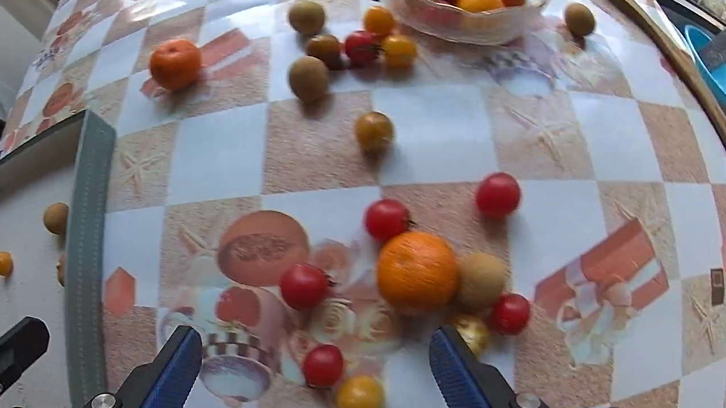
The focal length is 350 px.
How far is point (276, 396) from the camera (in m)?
0.167
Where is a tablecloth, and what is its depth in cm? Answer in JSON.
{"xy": [436, 147], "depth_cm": 17.8}
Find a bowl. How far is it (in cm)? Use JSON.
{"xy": [459, 17], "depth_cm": 15.0}
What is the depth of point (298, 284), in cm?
15.8
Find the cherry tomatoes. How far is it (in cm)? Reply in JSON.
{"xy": [302, 285], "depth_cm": 15.8}
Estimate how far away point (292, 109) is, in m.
0.202
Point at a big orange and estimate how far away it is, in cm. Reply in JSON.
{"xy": [416, 272], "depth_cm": 13.5}
